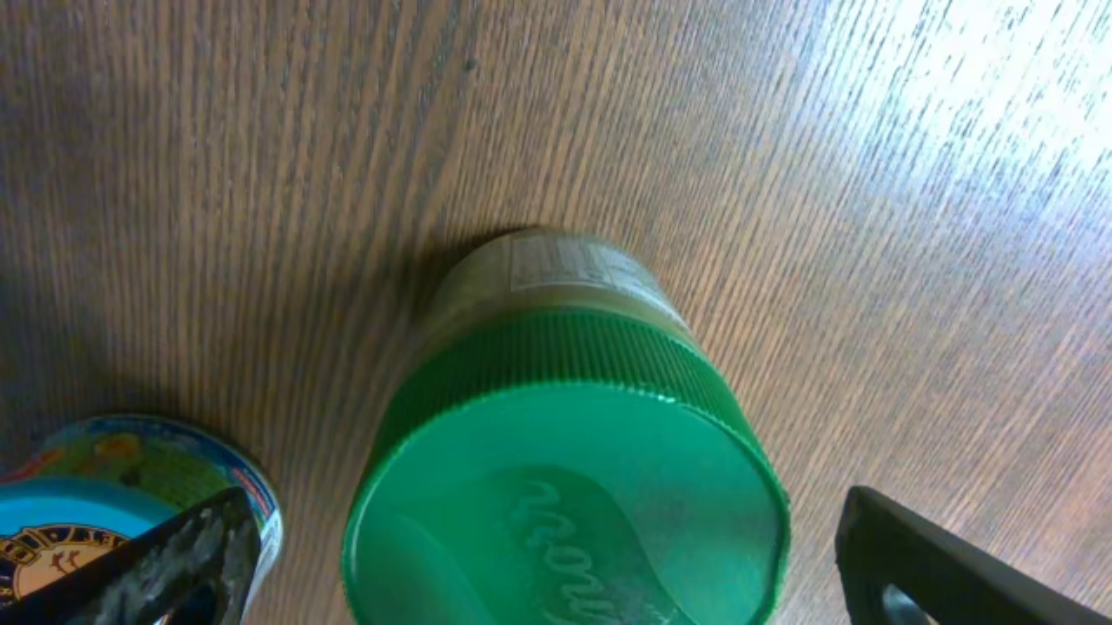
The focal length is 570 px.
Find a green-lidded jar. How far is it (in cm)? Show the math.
Pixel: (574, 500)
Endpoints: (381, 427), (747, 427)
Span in the image = 747 - 381 = 366 px
Physical span ~ 5.0 cm
Depth = focal length * physical span / span in the image = 570 * 5.0 / 366 = 7.8 cm
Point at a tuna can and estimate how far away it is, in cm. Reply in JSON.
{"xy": [125, 467], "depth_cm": 14.2}
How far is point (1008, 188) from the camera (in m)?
0.148
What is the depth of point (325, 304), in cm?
15.2
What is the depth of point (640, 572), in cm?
8.1
